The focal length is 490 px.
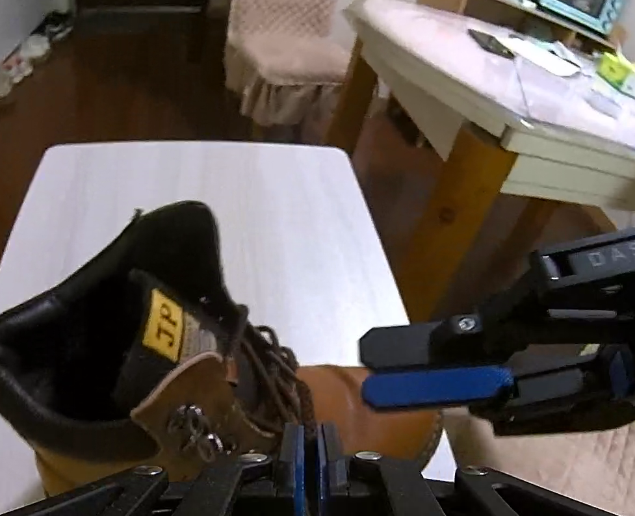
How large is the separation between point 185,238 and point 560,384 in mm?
194

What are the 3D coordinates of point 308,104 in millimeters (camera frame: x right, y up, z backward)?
(-28, 516, -1580)

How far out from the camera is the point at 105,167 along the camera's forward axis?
0.575m

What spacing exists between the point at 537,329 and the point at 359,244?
39.3 cm

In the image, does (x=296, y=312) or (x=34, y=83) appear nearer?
(x=296, y=312)

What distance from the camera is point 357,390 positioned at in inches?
13.17

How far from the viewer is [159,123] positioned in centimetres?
189.5

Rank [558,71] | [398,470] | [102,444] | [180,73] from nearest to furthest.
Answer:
[398,470], [102,444], [558,71], [180,73]

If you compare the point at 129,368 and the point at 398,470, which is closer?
the point at 398,470

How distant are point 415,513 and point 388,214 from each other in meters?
1.681

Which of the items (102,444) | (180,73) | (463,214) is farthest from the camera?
(180,73)

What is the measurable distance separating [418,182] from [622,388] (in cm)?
179.1

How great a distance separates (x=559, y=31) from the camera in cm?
182.5

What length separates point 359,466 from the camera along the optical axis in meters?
0.100

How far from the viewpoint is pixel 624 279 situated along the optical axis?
140 millimetres

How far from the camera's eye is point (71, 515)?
0.226 feet

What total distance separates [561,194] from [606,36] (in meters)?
1.614

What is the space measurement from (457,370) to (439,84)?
745 mm

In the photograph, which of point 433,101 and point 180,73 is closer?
point 433,101

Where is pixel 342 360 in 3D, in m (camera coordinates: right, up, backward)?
(0.022, -0.091, -0.429)

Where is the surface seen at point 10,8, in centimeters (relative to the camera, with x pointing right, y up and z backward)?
(-160.9, 140.5, -197.9)

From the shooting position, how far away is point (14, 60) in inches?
82.35

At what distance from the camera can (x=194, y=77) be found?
89.02 inches
